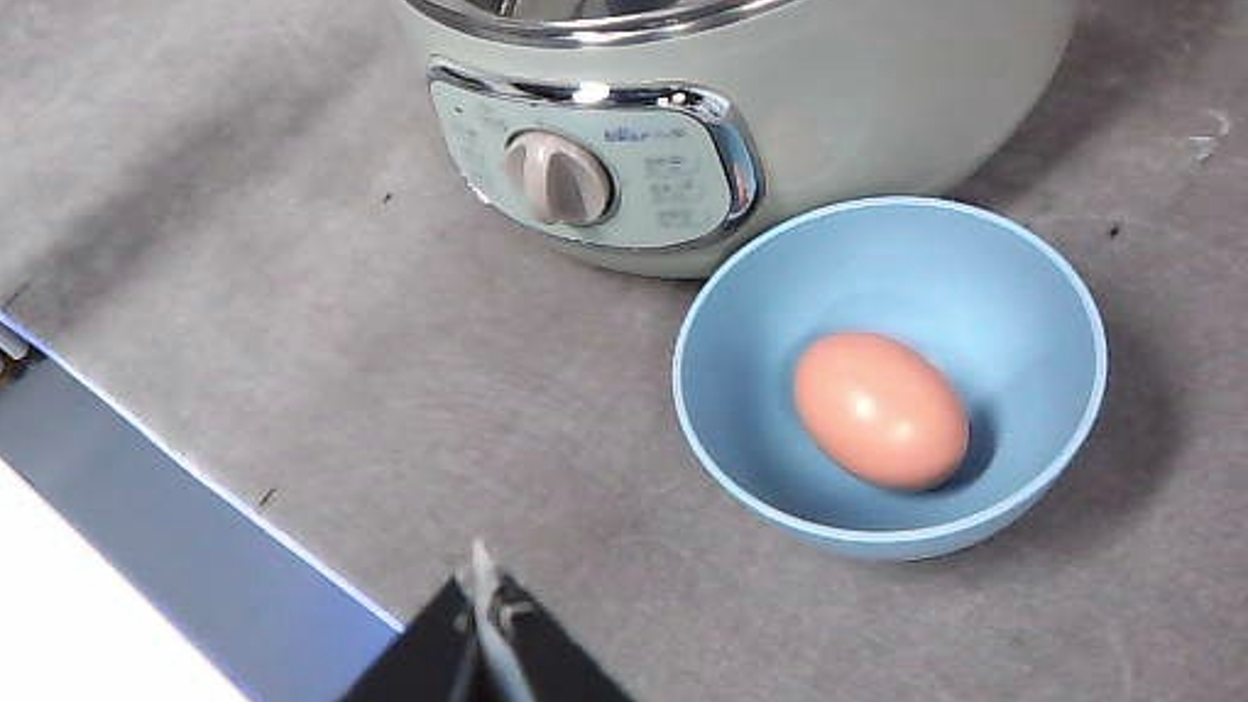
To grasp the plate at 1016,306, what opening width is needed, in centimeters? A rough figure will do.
About 12 cm.

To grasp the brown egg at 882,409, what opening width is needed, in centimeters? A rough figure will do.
About 4 cm.

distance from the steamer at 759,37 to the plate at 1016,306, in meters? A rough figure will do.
About 0.12 m.

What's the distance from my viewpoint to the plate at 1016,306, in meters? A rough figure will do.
About 0.34 m.

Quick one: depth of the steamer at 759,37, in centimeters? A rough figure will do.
About 31 cm.

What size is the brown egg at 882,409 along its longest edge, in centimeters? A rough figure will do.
About 6 cm.

